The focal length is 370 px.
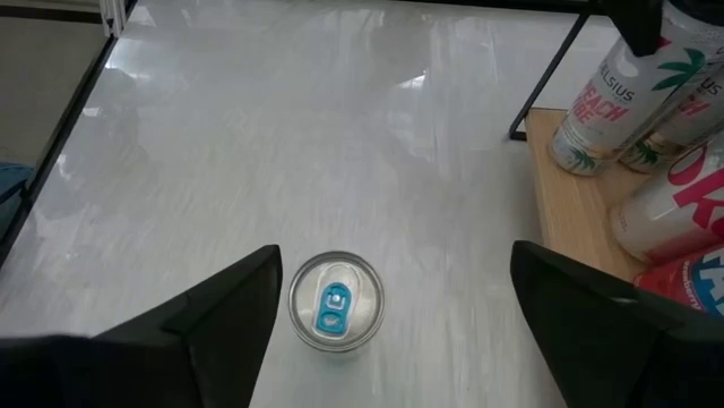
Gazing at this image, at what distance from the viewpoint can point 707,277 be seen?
225 mm

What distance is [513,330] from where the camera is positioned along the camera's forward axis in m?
0.322

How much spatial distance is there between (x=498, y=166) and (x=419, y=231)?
0.395 feet

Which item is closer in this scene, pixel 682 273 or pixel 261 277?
pixel 261 277

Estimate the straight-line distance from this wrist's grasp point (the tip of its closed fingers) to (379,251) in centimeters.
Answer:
24.2

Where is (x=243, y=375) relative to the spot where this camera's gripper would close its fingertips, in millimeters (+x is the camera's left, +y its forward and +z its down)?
(37, -29, 19)

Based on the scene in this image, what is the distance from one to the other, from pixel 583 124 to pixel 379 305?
0.243 meters

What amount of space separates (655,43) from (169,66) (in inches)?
18.86

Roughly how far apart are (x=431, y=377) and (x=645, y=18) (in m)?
0.293

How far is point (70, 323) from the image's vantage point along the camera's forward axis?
1.017 ft

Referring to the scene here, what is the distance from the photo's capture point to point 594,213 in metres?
0.323

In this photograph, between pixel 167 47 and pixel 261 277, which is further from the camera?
pixel 167 47

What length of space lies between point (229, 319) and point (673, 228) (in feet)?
1.013

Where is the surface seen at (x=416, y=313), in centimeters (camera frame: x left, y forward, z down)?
(-4.8, 32.6, 9.6)

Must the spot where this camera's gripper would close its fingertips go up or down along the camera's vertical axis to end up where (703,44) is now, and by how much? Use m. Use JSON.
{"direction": "up", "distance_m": 0.113}

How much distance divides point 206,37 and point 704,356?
543mm

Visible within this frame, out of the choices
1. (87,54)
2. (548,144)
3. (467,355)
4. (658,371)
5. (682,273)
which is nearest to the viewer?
(658,371)

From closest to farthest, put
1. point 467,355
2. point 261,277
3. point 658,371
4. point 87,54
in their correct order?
point 658,371, point 261,277, point 467,355, point 87,54

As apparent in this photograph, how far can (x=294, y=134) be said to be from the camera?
0.406m

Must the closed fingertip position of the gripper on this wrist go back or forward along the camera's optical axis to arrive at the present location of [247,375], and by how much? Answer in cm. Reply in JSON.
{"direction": "back", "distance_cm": 2.7}

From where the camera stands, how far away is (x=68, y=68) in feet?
1.468

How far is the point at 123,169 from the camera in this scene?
379 millimetres

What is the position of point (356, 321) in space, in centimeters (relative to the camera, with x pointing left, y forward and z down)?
(0.3, 19.1, 6.0)

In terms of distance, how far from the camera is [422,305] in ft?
1.081

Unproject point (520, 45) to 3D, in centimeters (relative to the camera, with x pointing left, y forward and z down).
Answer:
(-21.1, 48.6, -21.1)

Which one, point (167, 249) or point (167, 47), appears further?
point (167, 47)

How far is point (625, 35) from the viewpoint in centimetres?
23.8
